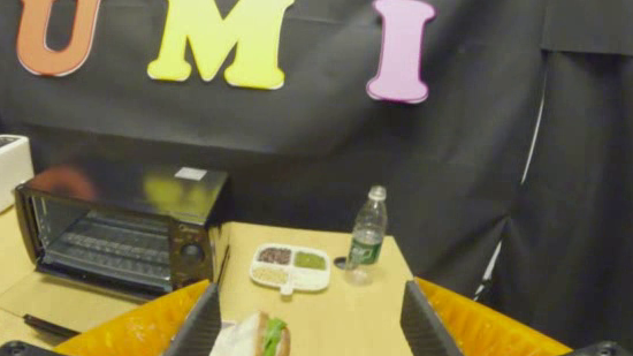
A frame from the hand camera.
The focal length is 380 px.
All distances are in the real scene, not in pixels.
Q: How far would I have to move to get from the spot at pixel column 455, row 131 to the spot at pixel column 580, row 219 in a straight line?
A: around 44cm
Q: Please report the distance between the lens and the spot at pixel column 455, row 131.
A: around 94cm
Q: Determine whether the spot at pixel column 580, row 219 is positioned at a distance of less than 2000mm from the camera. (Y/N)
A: Y
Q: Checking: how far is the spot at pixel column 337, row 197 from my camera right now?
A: around 96cm
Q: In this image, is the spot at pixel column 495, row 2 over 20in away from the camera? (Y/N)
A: Y
